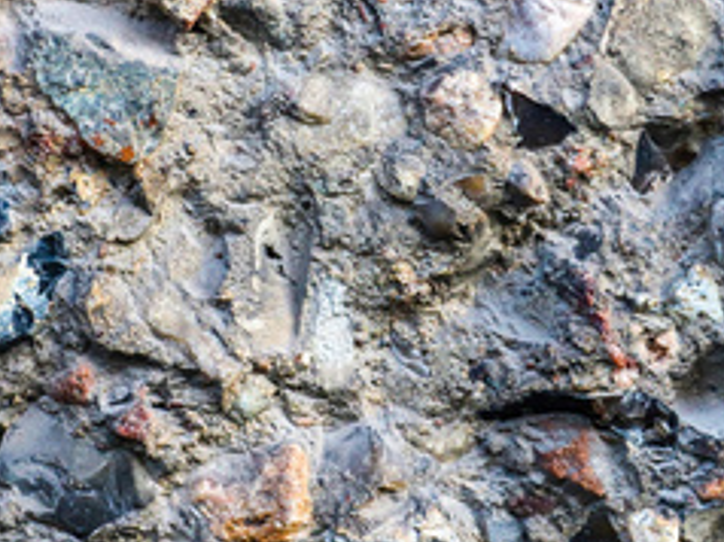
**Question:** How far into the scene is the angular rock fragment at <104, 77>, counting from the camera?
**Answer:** It's about 32.2 centimetres away.

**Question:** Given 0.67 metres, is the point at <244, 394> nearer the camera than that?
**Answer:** yes

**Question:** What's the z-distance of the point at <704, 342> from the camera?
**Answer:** I'd say 32.6 centimetres.

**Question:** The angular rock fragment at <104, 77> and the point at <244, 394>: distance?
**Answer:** ~5.4 centimetres

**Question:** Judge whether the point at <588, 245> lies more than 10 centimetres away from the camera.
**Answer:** yes

